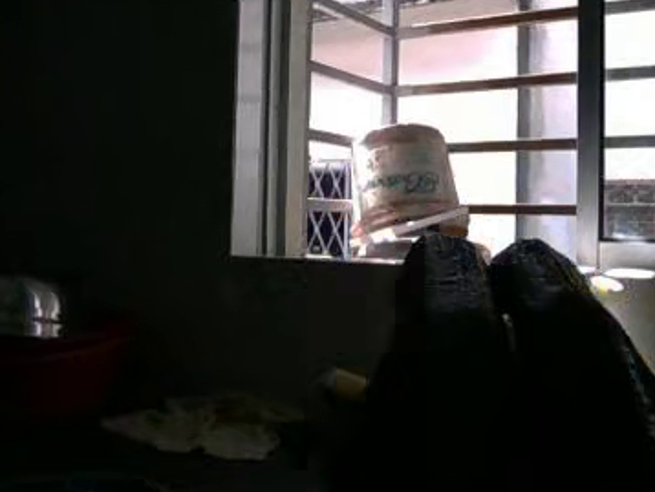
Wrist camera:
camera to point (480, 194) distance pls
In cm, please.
117.2 centimetres
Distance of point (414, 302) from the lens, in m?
0.086 metres
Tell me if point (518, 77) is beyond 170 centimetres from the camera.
No
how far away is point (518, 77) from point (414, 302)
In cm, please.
109.6 centimetres
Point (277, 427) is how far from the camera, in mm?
811 millimetres
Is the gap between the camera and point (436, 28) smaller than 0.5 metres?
No
